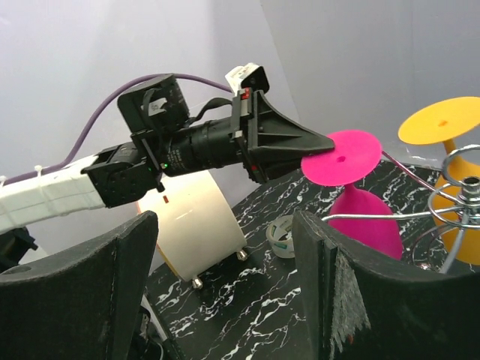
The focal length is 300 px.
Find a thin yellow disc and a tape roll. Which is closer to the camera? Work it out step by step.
Thin yellow disc: pixel (451, 118), depth ~ 27.7 cm
Tape roll: pixel (279, 230), depth ~ 72.6 cm
Depths: 27.7 < 72.6
Closer to the camera: thin yellow disc
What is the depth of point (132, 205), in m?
0.80
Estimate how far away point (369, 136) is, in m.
0.28
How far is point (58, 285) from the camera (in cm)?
6.3
